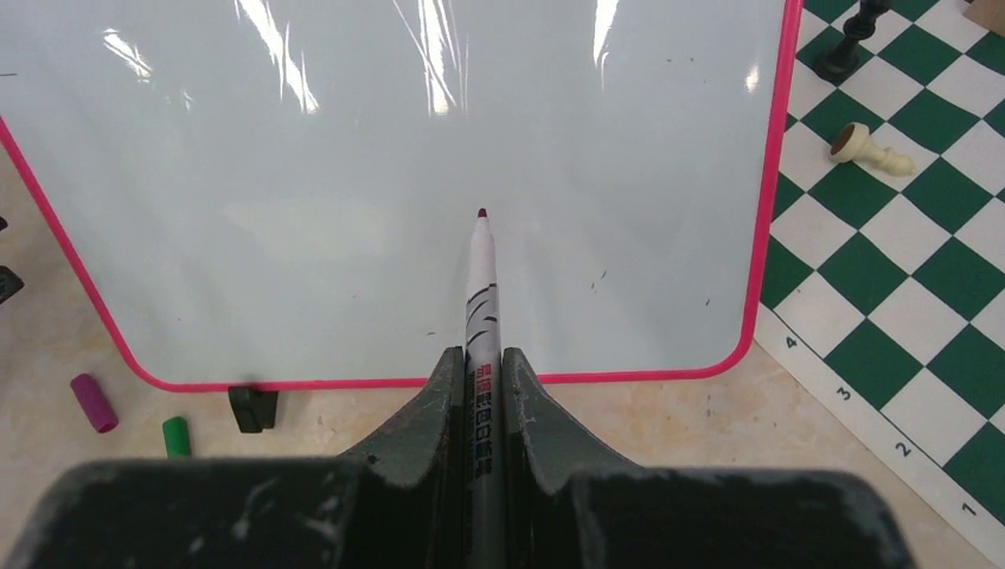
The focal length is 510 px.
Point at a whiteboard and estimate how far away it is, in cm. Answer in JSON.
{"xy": [267, 147], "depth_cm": 23.0}
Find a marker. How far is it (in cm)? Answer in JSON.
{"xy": [482, 358], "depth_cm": 12.6}
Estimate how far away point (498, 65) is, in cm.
20.6
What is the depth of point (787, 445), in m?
0.27
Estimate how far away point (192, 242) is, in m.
0.26
